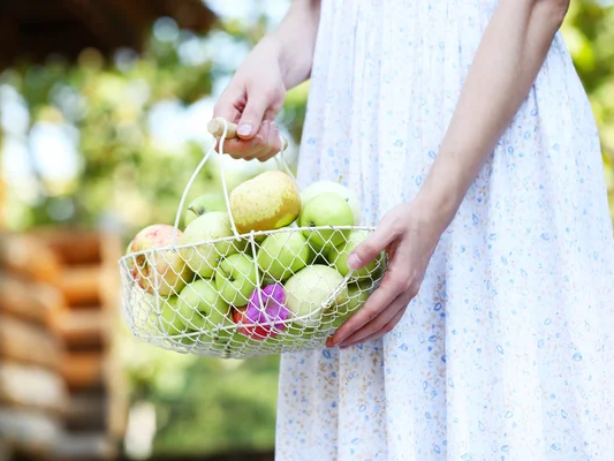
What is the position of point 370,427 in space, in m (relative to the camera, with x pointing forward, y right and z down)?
(1.35, 0.09, 0.27)

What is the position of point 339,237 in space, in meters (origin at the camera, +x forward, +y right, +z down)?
(1.23, 0.04, 0.01)

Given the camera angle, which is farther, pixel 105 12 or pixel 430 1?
pixel 105 12

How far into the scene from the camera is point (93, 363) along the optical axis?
7.65m

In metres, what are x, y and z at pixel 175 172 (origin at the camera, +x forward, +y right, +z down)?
(11.32, -1.54, -0.68)

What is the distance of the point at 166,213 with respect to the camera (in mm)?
15671

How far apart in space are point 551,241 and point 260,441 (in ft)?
44.3

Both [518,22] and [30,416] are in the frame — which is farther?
[30,416]

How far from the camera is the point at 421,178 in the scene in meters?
1.40

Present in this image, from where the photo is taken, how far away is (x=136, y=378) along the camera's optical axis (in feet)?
50.6

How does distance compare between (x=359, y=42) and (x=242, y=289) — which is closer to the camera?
(x=242, y=289)

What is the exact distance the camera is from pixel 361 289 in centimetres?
122

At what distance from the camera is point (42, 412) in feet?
20.2

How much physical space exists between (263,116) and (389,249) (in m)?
0.36

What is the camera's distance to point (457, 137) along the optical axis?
1.27 metres

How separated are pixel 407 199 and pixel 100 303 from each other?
6.63 meters

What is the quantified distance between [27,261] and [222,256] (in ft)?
16.7

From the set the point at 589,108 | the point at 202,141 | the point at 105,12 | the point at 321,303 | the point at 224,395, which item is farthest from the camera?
the point at 224,395

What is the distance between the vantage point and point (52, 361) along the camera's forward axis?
6724 mm

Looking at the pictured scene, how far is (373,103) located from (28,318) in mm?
4968

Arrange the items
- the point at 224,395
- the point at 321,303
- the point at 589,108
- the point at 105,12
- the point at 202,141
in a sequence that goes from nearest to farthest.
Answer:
the point at 321,303 → the point at 589,108 → the point at 105,12 → the point at 202,141 → the point at 224,395

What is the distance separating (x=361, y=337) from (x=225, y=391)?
46.9 ft

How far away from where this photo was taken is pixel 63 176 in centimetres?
1692
